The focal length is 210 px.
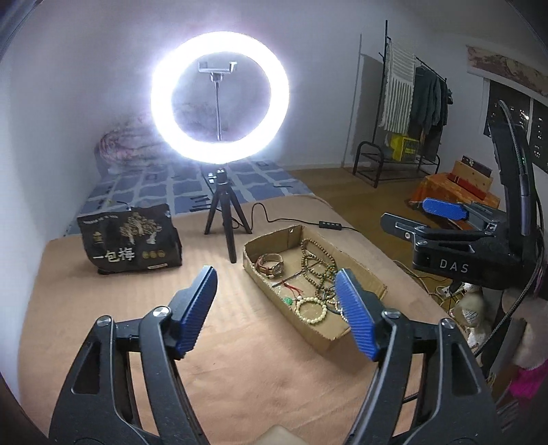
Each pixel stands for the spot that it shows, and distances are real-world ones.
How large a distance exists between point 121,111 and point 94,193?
0.686m

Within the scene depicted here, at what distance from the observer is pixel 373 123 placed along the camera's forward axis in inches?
82.44

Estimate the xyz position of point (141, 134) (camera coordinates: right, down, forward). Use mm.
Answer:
(-701, -432, 885)

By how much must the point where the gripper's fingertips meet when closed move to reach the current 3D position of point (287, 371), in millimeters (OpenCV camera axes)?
(20, 205, 131)

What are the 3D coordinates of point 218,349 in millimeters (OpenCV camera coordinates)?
(-92, 216, 284)

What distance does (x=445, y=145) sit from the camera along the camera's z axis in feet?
6.945

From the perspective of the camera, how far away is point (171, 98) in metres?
0.311

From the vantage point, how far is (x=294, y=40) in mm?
1312

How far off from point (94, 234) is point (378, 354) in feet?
1.678

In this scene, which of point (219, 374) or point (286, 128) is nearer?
point (219, 374)

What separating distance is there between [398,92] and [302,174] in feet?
4.275

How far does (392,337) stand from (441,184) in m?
1.787

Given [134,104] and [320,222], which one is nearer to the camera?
[320,222]

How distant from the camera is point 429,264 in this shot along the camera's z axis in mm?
109

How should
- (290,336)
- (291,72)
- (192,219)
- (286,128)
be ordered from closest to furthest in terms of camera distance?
(290,336) < (192,219) < (291,72) < (286,128)

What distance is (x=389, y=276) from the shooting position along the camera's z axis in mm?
450

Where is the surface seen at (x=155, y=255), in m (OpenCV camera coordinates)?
(-0.256, 0.083, 0.396)

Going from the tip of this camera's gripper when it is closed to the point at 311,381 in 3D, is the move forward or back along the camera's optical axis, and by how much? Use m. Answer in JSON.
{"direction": "forward", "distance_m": 0.115}

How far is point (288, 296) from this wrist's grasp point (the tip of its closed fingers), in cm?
28.7

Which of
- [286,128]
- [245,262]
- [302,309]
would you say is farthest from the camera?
[286,128]

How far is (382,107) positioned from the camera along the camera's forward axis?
159.2 cm

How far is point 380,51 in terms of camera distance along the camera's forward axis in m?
1.616

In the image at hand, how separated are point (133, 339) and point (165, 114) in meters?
0.383

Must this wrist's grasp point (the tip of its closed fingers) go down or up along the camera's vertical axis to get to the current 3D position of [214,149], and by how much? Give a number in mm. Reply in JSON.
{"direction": "up", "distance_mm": 166}

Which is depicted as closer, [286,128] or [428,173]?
[286,128]

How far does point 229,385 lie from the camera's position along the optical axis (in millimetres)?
233

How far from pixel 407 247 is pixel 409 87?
1.672 metres
